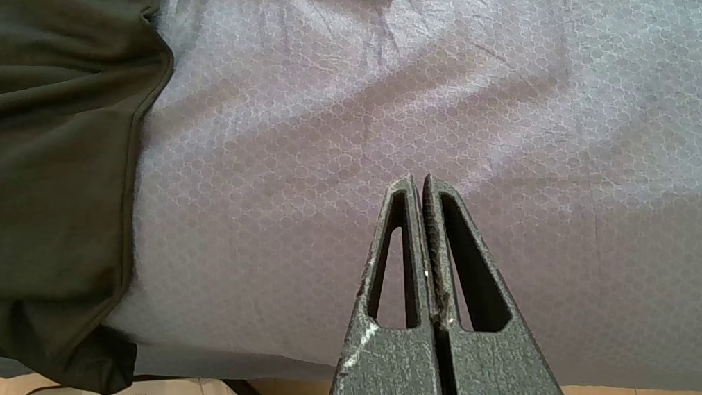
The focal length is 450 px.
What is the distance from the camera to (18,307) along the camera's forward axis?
0.857ft

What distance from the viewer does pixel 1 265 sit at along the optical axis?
251mm

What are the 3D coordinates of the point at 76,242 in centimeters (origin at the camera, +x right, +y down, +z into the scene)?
(-14.9, 2.5, 25.3)

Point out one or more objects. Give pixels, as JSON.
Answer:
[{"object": "shirt", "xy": [35, 150]}]

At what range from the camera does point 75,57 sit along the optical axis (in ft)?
0.946

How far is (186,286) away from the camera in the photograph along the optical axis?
0.261 meters

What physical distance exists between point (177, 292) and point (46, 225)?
0.077m

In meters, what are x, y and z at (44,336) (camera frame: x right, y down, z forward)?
(-0.168, 0.077, 0.257)

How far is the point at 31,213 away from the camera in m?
0.252

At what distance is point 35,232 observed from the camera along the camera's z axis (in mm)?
251

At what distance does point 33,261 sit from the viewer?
0.251 metres

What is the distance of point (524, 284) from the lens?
237mm
